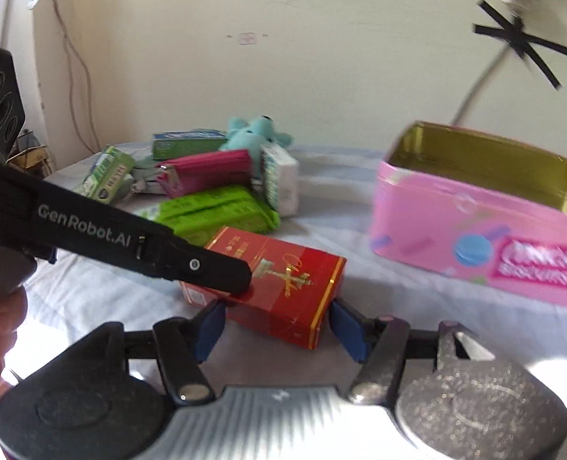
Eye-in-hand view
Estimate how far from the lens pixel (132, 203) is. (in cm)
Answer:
34
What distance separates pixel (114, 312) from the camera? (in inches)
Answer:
7
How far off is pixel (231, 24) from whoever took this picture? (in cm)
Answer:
46
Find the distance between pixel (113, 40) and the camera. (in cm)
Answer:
54
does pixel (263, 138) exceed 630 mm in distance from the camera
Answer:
no
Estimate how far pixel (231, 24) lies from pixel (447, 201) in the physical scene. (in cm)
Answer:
52
